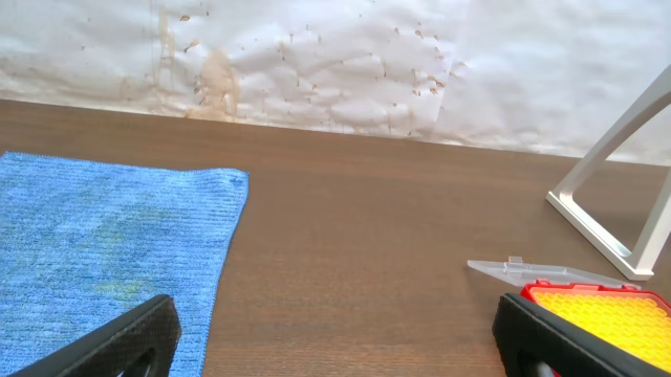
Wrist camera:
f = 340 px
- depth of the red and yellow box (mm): 257
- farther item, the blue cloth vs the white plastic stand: white plastic stand
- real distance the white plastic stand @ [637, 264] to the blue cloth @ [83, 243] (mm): 580
